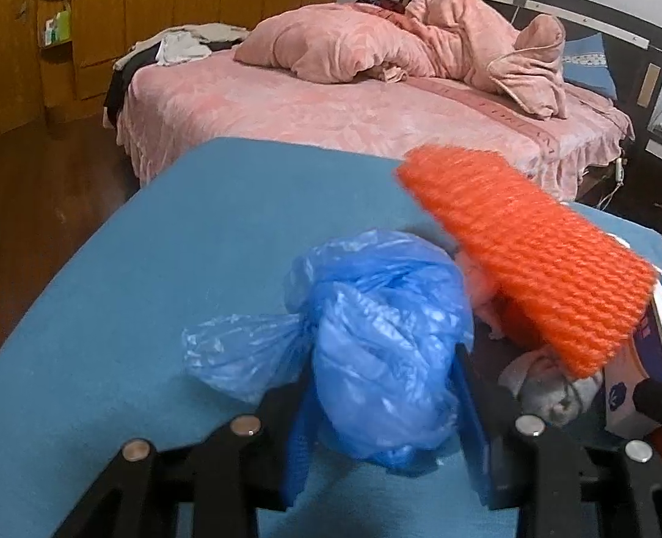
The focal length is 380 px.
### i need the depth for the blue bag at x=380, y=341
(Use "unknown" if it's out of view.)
10.1 centimeters

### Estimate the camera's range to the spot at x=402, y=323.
10.6 centimeters

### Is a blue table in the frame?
yep

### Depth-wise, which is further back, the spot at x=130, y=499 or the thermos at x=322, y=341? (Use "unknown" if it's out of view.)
unknown

